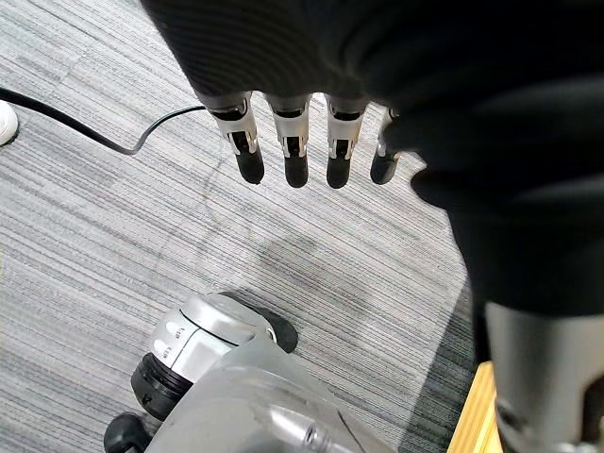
Prompt: Of pixel <427, 375> and pixel <295, 52>, which lies nearer to the camera?
Response: Pixel <295, 52>.

Prompt: Pixel <377, 363> to pixel <31, 366>, how far?
Response: 610 mm.

Prompt: i need the depth for pixel <31, 366>
Response: 456 mm.

Prompt: Find the distance between pixel <349, 198> and the camera.
Response: 628 mm.

Prompt: Pixel <92, 266>: less than 1000 mm from camera?
Response: Yes.

Prompt: Quick one: depth of pixel <377, 363>?
Response: 593 mm.

Prompt: distance from camera to pixel <103, 233>?
Response: 508 mm.

